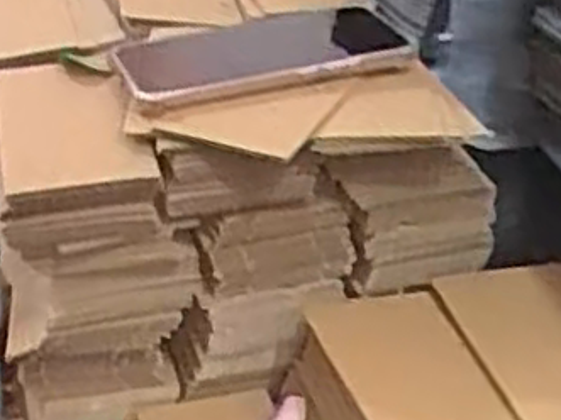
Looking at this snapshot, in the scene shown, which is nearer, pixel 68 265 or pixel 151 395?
pixel 68 265

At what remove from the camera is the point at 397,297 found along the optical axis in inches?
25.32

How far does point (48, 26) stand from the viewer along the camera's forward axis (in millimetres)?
741

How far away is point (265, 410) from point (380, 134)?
18.5 centimetres

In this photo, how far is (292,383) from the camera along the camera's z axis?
64.4 cm

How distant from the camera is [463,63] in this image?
2.305ft

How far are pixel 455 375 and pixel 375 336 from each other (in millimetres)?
54

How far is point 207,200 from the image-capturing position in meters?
0.596

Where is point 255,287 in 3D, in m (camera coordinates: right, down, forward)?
(-0.014, 0.044, 0.630)

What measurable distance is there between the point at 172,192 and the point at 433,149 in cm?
14.7

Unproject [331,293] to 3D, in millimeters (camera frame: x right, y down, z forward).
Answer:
(29, 48, 643)

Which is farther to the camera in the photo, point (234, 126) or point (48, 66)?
point (48, 66)

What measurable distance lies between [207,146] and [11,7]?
9.54 inches

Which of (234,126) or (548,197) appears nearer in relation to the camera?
(234,126)

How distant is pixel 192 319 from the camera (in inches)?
24.91

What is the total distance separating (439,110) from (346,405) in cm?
17.1

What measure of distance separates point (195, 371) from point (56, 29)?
25.7 centimetres

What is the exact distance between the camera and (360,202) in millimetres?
622

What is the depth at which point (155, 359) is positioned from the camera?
633mm

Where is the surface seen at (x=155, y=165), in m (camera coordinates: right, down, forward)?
(-0.066, -0.024, 0.583)

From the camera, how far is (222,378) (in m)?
0.654
